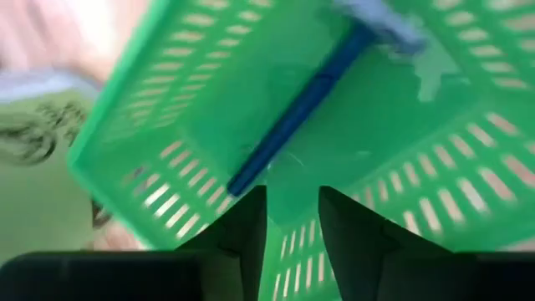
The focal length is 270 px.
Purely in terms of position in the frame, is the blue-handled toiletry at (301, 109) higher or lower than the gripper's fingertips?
higher
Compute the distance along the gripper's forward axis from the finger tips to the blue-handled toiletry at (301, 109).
0.019 m
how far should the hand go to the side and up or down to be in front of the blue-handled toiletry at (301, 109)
0.003 m right / 0.033 m up
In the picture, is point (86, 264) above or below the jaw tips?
below
